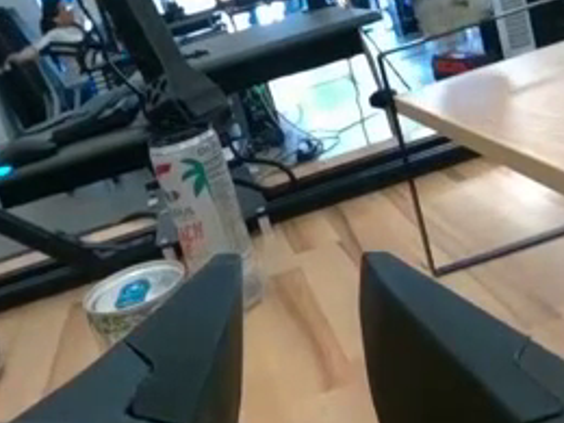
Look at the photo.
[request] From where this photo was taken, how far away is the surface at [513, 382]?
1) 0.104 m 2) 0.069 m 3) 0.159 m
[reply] 2) 0.069 m
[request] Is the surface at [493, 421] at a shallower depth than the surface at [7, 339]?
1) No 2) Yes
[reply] 2) Yes
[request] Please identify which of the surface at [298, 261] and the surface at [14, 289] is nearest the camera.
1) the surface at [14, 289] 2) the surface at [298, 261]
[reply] 2) the surface at [298, 261]
